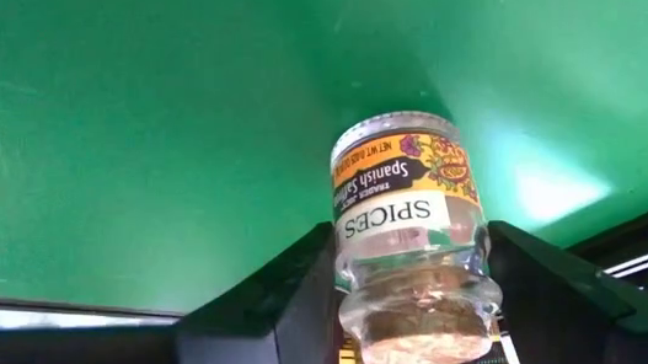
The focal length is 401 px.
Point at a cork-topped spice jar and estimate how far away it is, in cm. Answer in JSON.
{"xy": [411, 245], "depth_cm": 9.0}
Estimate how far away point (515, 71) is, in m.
0.107
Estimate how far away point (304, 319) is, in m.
0.072
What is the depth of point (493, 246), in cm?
10.0
